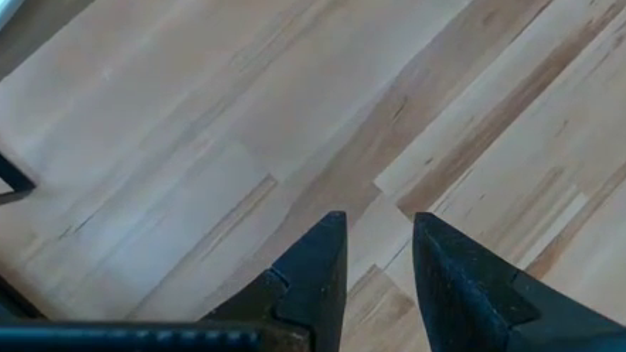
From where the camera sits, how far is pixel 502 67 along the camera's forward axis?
332 mm

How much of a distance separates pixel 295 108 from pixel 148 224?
0.13 m

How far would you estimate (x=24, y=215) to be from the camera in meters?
0.32

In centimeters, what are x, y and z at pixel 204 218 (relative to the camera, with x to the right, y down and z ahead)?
(-7.4, 2.9, 32.4)

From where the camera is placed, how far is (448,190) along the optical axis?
0.34 meters

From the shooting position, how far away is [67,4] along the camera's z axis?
0.571ft

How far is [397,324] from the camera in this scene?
1.108 ft

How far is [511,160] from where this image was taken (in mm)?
337

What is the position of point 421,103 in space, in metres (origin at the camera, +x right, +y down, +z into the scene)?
(0.080, -0.053, 0.330)

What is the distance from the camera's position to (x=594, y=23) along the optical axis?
33.6 centimetres

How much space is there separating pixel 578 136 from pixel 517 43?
0.09 meters

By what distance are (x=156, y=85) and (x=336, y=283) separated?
0.912 ft

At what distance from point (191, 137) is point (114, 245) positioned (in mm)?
89

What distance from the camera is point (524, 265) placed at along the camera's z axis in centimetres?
34.2

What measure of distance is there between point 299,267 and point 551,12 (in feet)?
1.14

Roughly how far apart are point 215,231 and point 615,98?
32.0 centimetres

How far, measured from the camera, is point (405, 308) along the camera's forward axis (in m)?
0.34

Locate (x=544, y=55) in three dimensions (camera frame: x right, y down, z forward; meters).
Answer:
(0.177, -0.092, 0.334)
